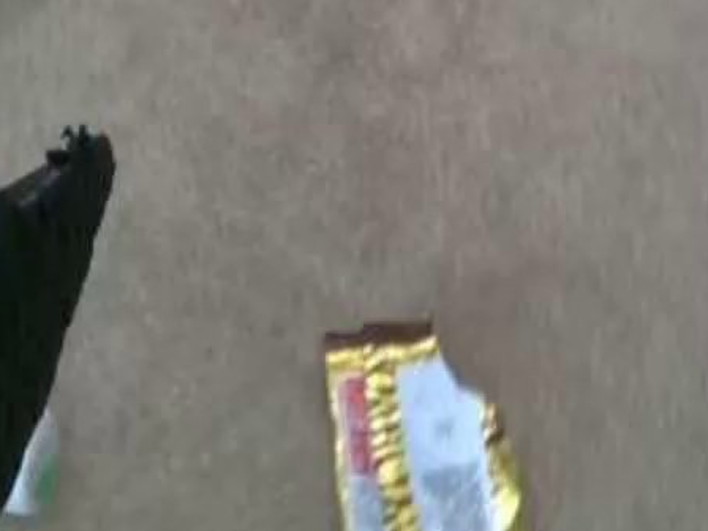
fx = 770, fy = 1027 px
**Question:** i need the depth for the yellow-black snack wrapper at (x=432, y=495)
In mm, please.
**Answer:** 314 millimetres.

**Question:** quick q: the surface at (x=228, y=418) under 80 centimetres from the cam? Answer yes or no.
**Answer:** Yes.

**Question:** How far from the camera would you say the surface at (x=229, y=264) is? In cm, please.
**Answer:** 36.8 centimetres.

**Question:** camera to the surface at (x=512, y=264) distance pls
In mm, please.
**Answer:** 363 millimetres.

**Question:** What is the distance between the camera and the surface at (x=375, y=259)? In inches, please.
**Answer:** 14.4 inches.

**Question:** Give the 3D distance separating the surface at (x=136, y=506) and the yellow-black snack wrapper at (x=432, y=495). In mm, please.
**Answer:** 122 millimetres.

